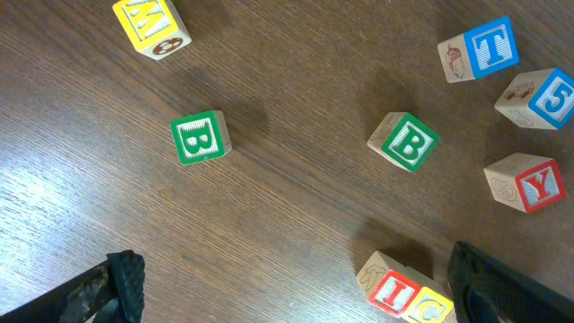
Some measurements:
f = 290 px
(1) After rotating the frame by 180°, which direction from the yellow block @ 431,306, right or left, would you look to find the wooden cube @ 523,176?
(A) left
(B) right
Solution: A
(2) If you're looking at the yellow block @ 431,306 in the image and want to look at the wooden cube @ 523,176 next, which way do you shift your gaze, left or right?
(A) left
(B) right
Solution: B
